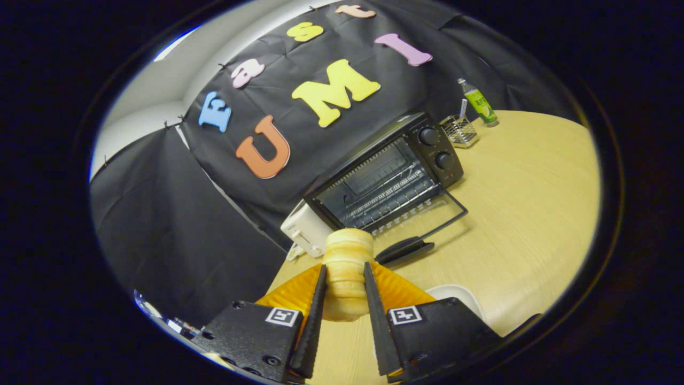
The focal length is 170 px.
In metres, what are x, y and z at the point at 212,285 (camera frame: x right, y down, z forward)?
(-0.633, 0.470, 0.541)

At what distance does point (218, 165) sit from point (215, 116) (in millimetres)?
392

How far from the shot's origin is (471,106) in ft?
1.756

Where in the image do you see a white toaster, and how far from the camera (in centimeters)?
(304,232), 44.1 centimeters

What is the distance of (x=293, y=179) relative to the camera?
81.5 centimetres

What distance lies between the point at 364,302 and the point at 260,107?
1012 mm

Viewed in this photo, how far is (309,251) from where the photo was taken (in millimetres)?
471

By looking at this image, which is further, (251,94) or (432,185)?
(251,94)

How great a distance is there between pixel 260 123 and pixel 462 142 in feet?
2.955

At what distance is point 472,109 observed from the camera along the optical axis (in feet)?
1.769

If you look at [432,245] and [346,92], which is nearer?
[432,245]

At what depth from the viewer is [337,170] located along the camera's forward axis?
33.9cm

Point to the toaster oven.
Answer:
(385, 176)

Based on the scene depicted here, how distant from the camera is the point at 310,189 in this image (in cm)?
38.2

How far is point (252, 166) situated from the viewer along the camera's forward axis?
828 mm

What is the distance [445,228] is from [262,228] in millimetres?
958

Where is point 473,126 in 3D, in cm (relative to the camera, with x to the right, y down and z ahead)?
(48.0, -31.5, 47.2)

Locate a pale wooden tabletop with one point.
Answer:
(513, 176)

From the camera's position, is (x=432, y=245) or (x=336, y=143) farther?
(x=336, y=143)

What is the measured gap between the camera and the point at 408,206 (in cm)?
35.6
